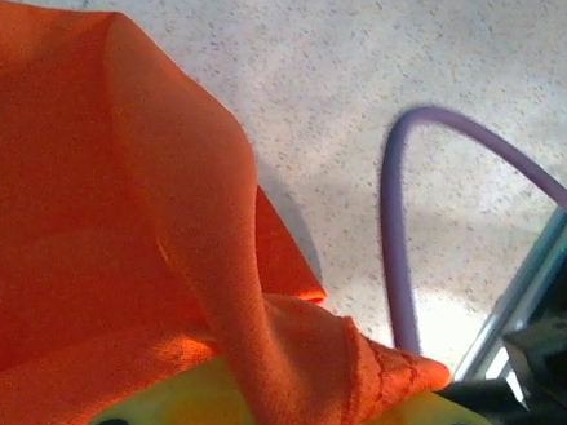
Given the spot at x=331, y=175 and the spot at x=238, y=399, return the one closer to the camera. -> spot at x=238, y=399
Estimate the camera's range to the spot at x=89, y=30. Answer in m. Round it. Just the number. -> 0.33
Please report the distance between the lens and the spot at x=226, y=74. Answer in m. Round it. Just the number. -> 0.40
Given 0.23 metres, is the spot at x=318, y=269 nearer the camera than that? -> Nope.
Can you estimate how far the spot at x=487, y=256 is from the spot at x=318, y=269 (m)? Round it. Just the number. -> 0.16
Camera distance of the spot at x=168, y=39 (m)? Round it. Just the number. -> 0.39
Camera distance of the spot at x=487, y=256 (m)? Round it. Just the number. -> 0.44
What distance is there between the spot at x=226, y=74 and the spot at x=238, y=399 (m)? Round it. Just the number. -> 0.36
